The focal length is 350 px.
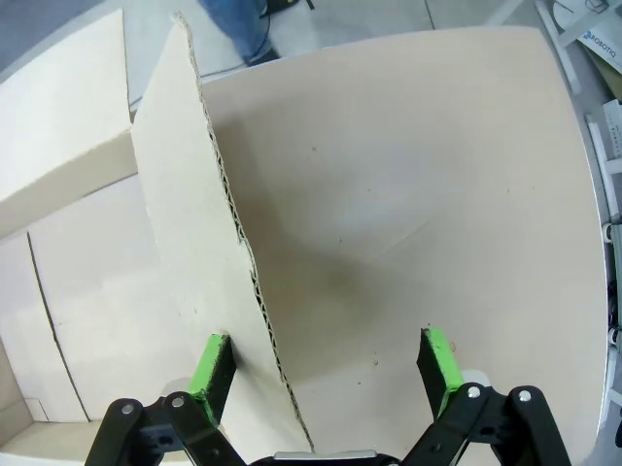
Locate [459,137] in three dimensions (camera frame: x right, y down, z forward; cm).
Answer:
(14.1, -9.8, 30.5)

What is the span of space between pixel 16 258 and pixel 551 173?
0.612m

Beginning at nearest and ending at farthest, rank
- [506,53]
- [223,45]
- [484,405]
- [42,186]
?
[484,405], [42,186], [506,53], [223,45]

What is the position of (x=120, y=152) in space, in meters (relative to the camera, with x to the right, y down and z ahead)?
(-0.150, -0.069, 0.243)

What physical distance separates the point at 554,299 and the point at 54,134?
19.39 inches

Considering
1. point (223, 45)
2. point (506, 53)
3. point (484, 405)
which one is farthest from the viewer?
point (223, 45)

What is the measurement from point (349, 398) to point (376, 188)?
0.201 m

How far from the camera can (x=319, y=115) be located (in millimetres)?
307

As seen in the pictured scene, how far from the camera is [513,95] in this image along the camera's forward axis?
302 millimetres

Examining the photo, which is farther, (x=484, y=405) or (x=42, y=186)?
(x=42, y=186)

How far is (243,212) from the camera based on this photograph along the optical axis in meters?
0.312

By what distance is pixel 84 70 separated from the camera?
0.721ft

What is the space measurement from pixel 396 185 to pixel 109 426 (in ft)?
0.934

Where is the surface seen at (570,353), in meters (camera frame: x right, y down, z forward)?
(0.295, 0.130, 0.310)

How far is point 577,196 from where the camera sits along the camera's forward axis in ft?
0.996

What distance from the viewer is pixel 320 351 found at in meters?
0.316

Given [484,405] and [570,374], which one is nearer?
[484,405]

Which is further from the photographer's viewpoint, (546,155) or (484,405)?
(546,155)

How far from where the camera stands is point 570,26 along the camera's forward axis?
3.310 ft

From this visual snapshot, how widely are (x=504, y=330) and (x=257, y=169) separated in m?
0.290

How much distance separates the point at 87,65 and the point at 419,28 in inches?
49.83

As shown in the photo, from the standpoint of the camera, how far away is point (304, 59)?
306 millimetres

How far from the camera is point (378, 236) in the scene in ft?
1.019
